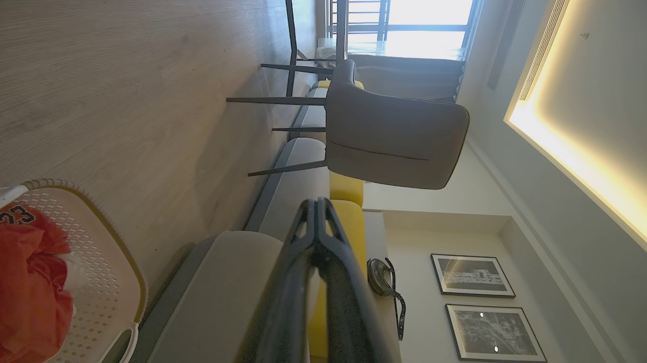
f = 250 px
[request] Compute the norm of the vector from the point at 222,107 to the chair at 394,135. Roughly is fine.
[reply] The straight-line distance between the point at 222,107 and the chair at 394,135 is 28 in.
[request] When you look at this picture and think about how far things are from the camera, which would you say is nearer, the point at 259,120 or the chair at 394,135?
[reply] Looking at the point at 259,120 and the chair at 394,135, what sits nearer the lens is the chair at 394,135.
[request] Is the point at 109,241 at a shallower depth than the point at 442,308?
[reply] yes
[request] For this image, determine the depth of the point at 222,107. Roughly is fine.
[reply] The scene depth at the point at 222,107 is 39 in.
[request] From where the camera stands, is the point at 76,190 or the point at 388,188 closer?
[reply] Depth-wise, of the point at 76,190 and the point at 388,188, the nearer is the point at 76,190.
[request] Tell me the distance from the viewpoint to the point at 571,340. Roughly is fine.
[reply] The camera's distance to the point at 571,340 comes out to 68 in.
[request] Estimate the distance that separates the point at 259,120 and the point at 76,190. Roughly is fine.
[reply] A straight line from the point at 259,120 to the point at 76,190 would be 44 in long.
[request] what's the real distance the point at 388,188 to the point at 571,340
Roughly is fine.
[reply] Straight-line distance, the point at 388,188 to the point at 571,340: 77 in.
